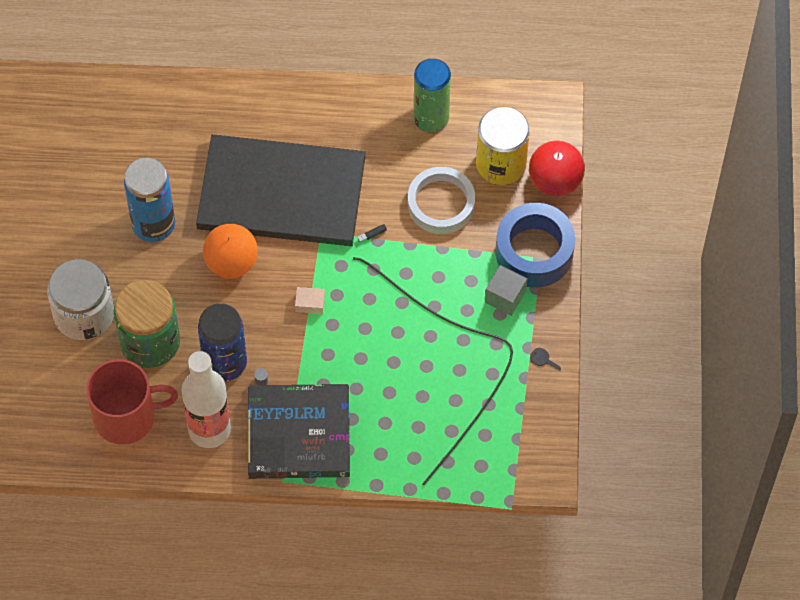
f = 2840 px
Question: Where along the depth axis is the box at pixel x=298, y=431, counting from the camera, in m? Digits only.
Answer: 3.96

Question: How far away from the viewer does the jar at pixel x=146, y=324 sit, in m? Digits only.
Answer: 3.92

Question: How far from the box at pixel x=298, y=431 is the jar at pixel x=146, y=324, in m? Digits only.
Answer: 0.26

Question: If I'm looking through this camera, how far away is point x=87, y=44, in m? Digits only.
Answer: 4.94

Question: How far off is point x=94, y=287 from whoever took this picture, in m? Digits only.
Answer: 3.97

Question: Give me the depth of point x=432, y=230. Report lengths in m. Digits only.
Answer: 4.11

Question: Pick the farther one: point x=90, y=322 or point x=705, y=259.
Answer: point x=705, y=259

